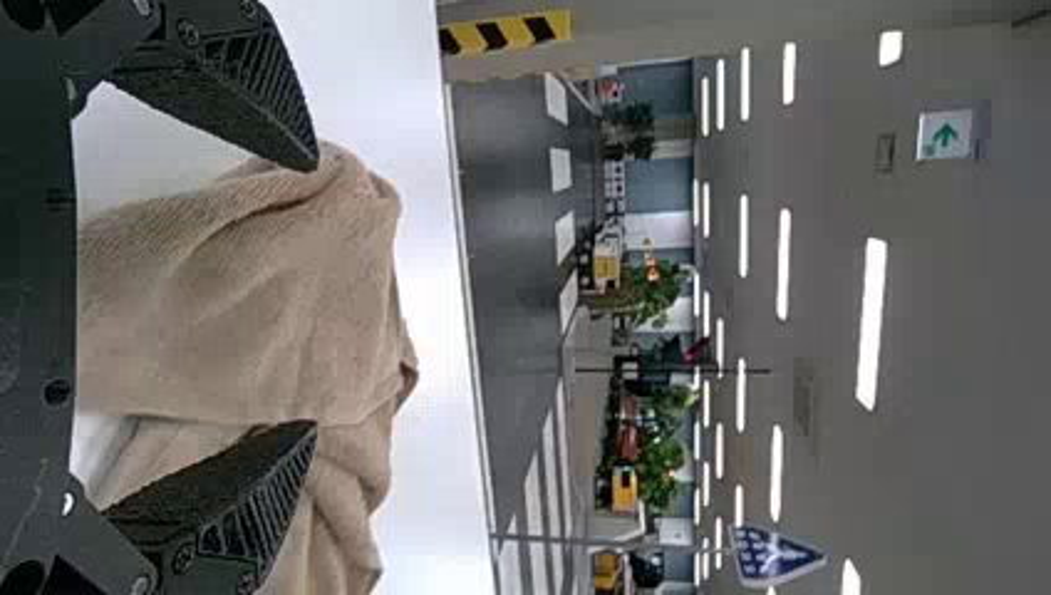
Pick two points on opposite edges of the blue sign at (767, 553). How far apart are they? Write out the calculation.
Real size ≈ 43.2 cm
Edge pixels: (737, 560), (808, 546)
Size in pixels = √((808 - 737)² + (560 - 546)²) = 72 px
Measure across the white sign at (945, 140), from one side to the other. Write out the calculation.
Real size ≈ 21.3 cm
Edge pixels: (945, 112), (945, 157)
Size in pixels = 157 - 112 = 45 px
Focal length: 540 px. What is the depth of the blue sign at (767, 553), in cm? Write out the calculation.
Depth = focal length × real size / size in pixels = 540 × 43.2 / 72 = 324.0 cm
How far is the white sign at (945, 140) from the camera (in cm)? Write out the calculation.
Depth = focal length × real size / size in pixels = 540 × 21.3 / 45 = 255.6 cm
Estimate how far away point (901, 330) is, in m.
3.454
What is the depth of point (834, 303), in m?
4.653
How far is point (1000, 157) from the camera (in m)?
2.471
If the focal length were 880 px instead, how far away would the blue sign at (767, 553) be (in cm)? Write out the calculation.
Depth = focal length × real size / size in pixels = 880 × 43.2 / 72 = 528.0 cm
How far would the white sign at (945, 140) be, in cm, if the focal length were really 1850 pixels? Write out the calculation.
Depth = focal length × real size / size in pixels = 1850 × 21.3 / 45 = 875.7 cm
